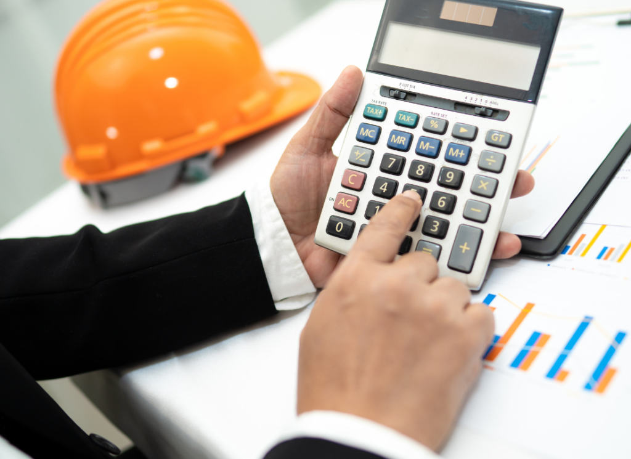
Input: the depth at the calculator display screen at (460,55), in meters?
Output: 0.348
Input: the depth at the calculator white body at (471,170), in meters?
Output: 0.331
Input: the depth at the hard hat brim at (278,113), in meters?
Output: 0.551
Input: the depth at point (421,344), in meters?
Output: 0.275
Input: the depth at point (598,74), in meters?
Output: 0.442
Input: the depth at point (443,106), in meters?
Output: 0.346
